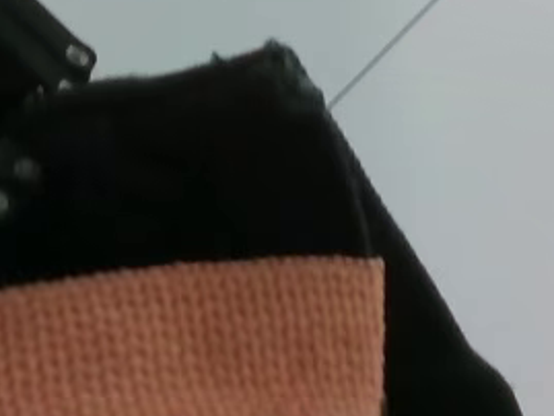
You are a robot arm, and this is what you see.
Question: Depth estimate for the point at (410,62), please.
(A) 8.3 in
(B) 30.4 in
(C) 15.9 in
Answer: B

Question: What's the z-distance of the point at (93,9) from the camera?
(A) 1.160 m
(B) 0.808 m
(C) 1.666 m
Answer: B

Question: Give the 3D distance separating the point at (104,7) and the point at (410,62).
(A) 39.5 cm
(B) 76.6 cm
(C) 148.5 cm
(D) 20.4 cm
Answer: D

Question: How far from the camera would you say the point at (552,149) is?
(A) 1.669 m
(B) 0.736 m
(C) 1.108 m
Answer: B

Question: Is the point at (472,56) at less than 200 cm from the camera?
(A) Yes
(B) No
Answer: A

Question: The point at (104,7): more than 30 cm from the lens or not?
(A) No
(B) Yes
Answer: B

